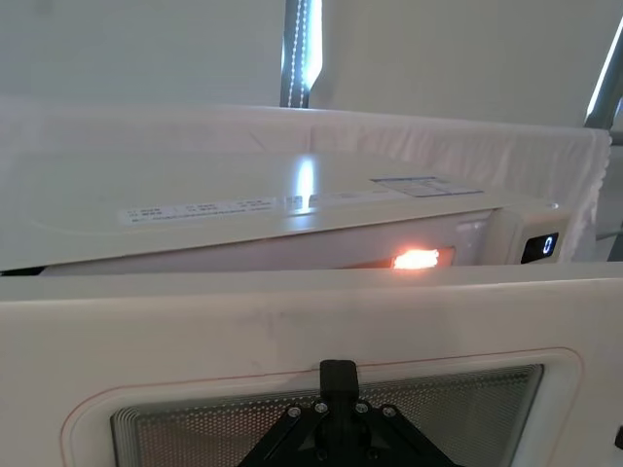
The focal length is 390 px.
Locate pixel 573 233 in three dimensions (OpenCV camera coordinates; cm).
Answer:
(76.2, -0.2, 112.7)

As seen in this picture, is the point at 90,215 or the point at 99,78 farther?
the point at 99,78

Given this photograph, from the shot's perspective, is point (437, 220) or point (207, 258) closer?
point (207, 258)

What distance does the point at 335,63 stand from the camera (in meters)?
0.82

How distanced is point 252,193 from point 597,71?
1.55m

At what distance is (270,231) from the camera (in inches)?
8.48

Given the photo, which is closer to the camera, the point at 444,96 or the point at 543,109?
the point at 444,96

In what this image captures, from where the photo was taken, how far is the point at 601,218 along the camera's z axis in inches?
54.87

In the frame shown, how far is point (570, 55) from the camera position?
1.22m

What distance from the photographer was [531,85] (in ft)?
3.85

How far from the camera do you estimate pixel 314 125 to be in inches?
23.07

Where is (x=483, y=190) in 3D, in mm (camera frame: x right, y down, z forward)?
(161, -42, 369)

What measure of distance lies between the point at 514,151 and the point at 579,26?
2.246 ft

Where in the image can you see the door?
(293,321)

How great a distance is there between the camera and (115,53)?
62.5cm

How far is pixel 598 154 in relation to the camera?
1057 mm

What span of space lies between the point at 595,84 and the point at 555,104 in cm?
22.5

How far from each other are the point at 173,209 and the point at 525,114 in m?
1.27
